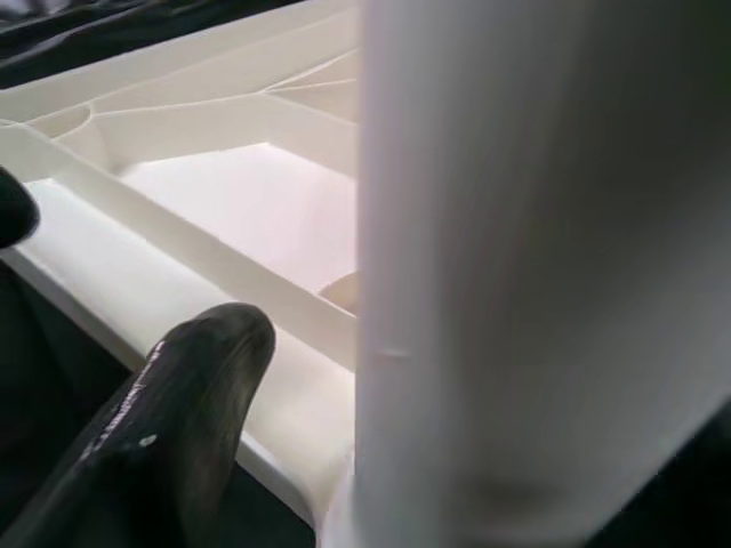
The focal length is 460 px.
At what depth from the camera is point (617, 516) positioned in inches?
2.69

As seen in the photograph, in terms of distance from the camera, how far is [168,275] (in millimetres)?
169

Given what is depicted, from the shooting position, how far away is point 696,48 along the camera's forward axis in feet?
0.308

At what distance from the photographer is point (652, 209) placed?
0.103m

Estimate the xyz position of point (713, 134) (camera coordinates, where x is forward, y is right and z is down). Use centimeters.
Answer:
(9.9, 7.5, -2.9)

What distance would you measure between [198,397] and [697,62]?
0.114m

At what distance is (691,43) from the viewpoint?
0.094 meters

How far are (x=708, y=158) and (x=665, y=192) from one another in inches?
0.45

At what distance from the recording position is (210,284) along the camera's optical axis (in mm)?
165

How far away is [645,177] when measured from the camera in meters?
0.102

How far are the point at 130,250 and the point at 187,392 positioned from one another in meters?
0.130

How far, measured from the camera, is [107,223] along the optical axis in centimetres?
18.5

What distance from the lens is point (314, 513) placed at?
0.299ft

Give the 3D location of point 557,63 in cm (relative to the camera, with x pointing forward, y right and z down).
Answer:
(10.4, 4.3, -4.6)

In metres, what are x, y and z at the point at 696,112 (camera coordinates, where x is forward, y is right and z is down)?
(0.097, 0.070, -0.033)
